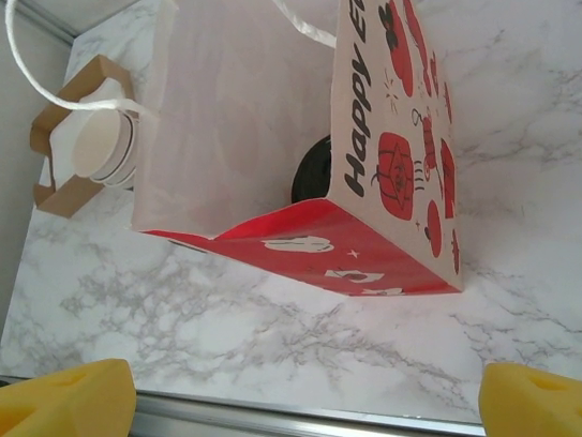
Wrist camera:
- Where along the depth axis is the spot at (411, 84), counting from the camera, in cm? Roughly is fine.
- 25 centimetres
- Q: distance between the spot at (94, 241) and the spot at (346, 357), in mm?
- 470 millimetres
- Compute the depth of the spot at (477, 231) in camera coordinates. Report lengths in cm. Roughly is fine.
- 37 centimetres
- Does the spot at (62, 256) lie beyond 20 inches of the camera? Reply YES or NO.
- YES
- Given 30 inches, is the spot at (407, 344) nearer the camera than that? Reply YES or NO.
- YES
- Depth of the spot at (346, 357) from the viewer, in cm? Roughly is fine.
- 40 centimetres
